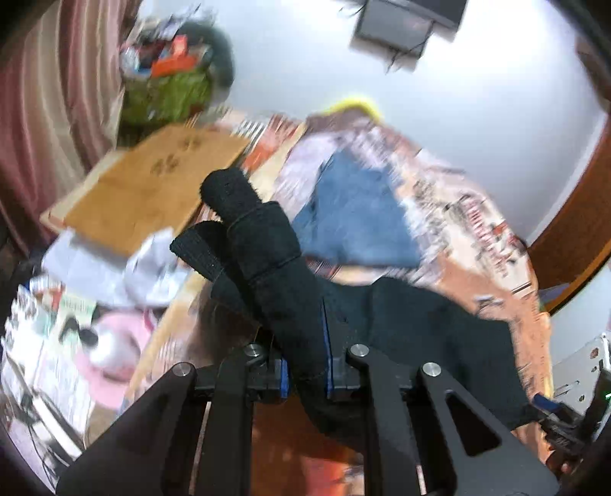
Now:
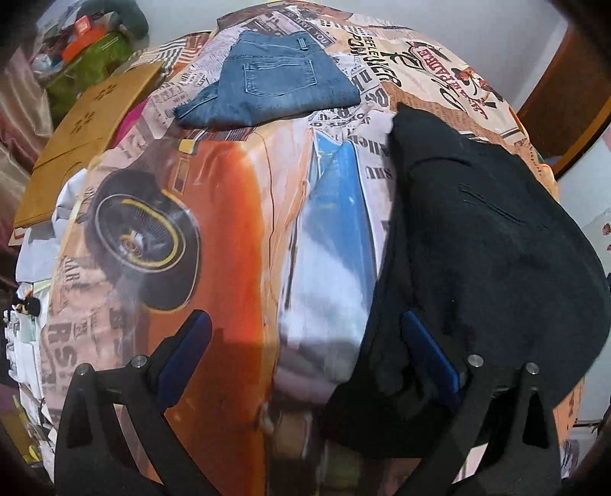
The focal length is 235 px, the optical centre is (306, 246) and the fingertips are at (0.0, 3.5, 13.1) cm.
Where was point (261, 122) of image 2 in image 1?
[344, 264]
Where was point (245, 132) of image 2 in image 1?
[330, 270]
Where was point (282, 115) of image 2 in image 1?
[362, 264]
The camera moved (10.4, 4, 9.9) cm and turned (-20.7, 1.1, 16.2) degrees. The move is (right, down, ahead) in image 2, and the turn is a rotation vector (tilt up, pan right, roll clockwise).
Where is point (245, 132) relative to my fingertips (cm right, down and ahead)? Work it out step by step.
In image 1: (330, 270)
Lens distortion: too large to triangulate
Estimated depth ≈ 27.6 cm
Right of the camera ≈ -8.1 cm
Down from the camera ≈ -14.9 cm
From the fingertips = (right, down, depth) − fingertips = (-8.1, -14.9, 27.6) − (0.0, 3.5, 13.1) = (-8.1, -18.4, 14.5) cm
Between the fingers? no
